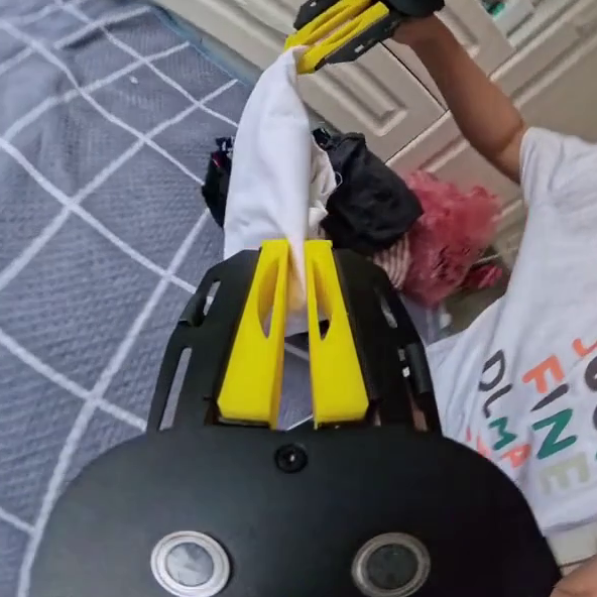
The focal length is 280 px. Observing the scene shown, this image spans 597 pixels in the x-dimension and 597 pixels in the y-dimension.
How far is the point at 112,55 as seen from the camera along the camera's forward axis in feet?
1.233

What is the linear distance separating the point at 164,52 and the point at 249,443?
811mm

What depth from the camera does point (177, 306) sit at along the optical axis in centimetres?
36.9

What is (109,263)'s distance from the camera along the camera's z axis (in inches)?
12.57

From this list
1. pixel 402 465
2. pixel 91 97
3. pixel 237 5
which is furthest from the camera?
pixel 237 5

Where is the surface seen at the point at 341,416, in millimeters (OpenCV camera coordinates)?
(10, 30, 68)

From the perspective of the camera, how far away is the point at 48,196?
276mm

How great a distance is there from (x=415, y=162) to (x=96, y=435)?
2.970ft

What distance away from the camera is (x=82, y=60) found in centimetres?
32.6

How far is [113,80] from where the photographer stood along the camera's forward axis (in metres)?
0.374

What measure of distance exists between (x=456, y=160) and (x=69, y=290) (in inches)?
36.18

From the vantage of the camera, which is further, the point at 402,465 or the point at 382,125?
the point at 382,125

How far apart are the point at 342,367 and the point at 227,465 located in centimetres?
3.9

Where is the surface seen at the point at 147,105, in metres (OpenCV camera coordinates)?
(-0.301, -0.362, 0.418)

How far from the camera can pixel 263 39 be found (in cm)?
50.1

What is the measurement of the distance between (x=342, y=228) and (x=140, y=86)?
50.7cm

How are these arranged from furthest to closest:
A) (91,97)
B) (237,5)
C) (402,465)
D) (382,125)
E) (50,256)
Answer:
1. (382,125)
2. (237,5)
3. (91,97)
4. (50,256)
5. (402,465)

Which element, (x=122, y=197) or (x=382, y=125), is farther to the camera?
(x=382, y=125)

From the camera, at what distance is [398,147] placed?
0.693 m

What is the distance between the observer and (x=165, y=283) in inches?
14.39

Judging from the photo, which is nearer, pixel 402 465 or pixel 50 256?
pixel 402 465

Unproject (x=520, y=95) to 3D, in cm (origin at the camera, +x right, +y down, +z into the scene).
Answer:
(59.2, -48.9, 46.8)

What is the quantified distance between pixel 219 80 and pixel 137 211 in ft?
1.567
